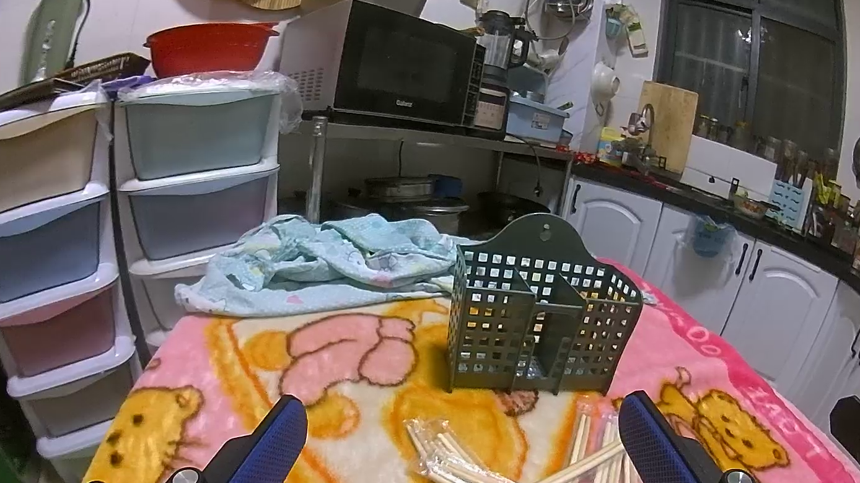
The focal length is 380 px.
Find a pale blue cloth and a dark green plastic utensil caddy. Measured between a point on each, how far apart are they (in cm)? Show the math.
Pale blue cloth: pixel (290, 265), depth: about 45.4 cm
Dark green plastic utensil caddy: pixel (572, 332), depth: about 34.2 cm
Gap across the image: about 32.7 cm
Depth gap = 45.4 - 34.2 = 11.2 cm
Total distance = sqrt(gap across the image^2 + depth gap^2) = sqrt(32.7^2 + 11.2^2) = 34.6 cm
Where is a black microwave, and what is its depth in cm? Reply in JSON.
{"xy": [362, 61], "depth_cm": 68.1}
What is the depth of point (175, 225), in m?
0.577
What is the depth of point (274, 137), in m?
0.682
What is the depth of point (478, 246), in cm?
37.2
